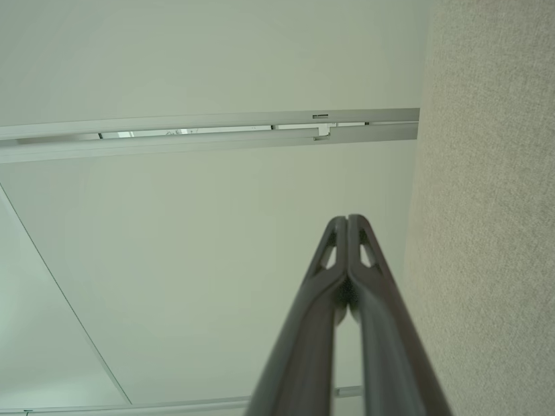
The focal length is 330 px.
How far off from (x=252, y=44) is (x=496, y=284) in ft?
2.11

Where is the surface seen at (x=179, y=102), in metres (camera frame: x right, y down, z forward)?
(-0.211, -0.232, 0.767)

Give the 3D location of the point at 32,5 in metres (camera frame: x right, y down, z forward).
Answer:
(-0.478, -0.399, 0.704)

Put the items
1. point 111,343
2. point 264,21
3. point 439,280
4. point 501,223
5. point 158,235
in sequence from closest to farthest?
point 501,223 → point 439,280 → point 264,21 → point 158,235 → point 111,343

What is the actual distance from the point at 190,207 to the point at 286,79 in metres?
0.40

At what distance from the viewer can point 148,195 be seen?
88.3 centimetres

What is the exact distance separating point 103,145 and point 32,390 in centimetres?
107.3

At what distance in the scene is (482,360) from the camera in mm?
237

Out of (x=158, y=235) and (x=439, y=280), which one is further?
(x=158, y=235)

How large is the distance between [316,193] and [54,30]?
64.2 centimetres

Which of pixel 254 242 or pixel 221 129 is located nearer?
pixel 221 129

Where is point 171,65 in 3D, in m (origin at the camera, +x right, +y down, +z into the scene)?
(-0.218, -0.298, 0.728)

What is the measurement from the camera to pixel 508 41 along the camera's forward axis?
183 millimetres

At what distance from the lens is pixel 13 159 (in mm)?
870

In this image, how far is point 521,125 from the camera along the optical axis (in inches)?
6.87

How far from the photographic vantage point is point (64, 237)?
974mm

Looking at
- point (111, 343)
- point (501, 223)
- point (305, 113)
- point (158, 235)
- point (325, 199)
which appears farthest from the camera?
point (111, 343)

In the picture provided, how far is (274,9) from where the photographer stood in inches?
25.27

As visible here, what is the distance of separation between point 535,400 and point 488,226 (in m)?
0.11

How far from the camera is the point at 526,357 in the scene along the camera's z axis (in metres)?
0.18

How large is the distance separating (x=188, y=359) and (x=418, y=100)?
3.570 feet

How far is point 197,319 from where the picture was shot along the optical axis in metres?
1.09

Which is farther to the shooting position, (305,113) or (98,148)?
(98,148)
